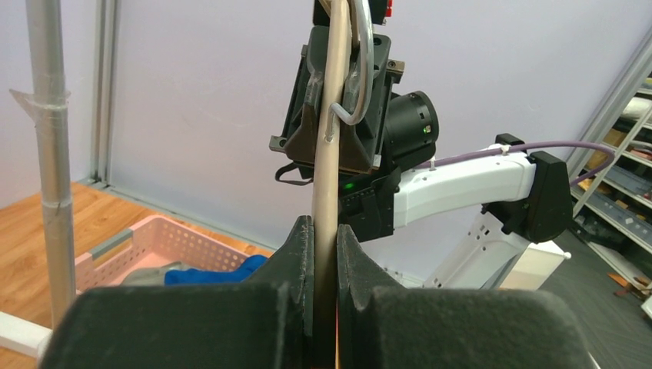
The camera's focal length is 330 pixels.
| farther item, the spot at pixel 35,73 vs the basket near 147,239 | the basket near 147,239 |
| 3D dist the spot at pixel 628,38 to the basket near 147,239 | 96.7 centimeters |
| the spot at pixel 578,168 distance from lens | 68.3 centimeters |
